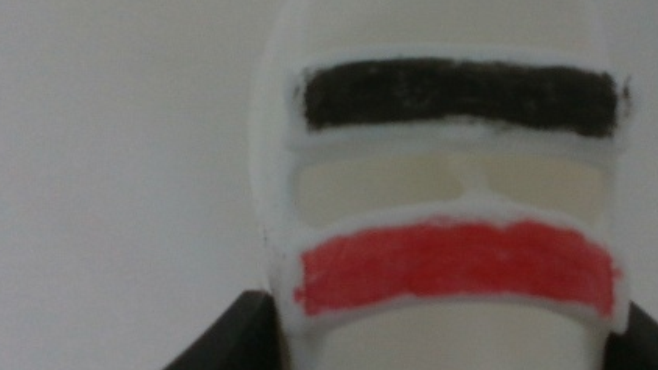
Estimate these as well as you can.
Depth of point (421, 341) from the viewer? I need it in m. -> 0.098 meters
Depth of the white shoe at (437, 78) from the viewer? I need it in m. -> 0.103 meters
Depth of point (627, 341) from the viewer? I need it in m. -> 0.096 meters
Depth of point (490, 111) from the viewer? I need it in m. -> 0.101 meters
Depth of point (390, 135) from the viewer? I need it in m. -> 0.104 meters
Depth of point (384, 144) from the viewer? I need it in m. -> 0.105 meters
